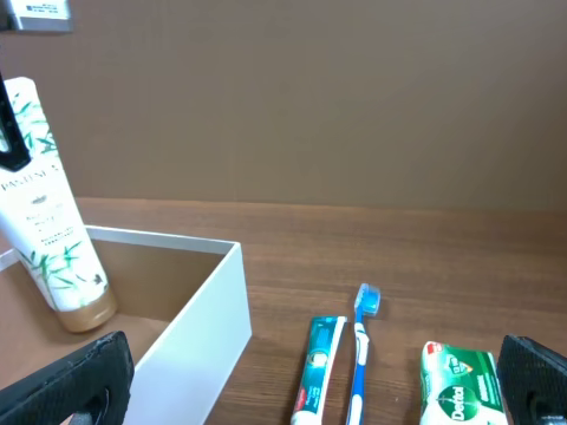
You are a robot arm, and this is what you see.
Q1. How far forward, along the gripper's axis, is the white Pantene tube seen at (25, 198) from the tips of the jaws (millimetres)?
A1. 190 mm

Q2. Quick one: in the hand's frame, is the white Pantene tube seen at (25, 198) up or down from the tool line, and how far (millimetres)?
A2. 39 mm down

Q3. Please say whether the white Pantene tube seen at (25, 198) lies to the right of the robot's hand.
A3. no

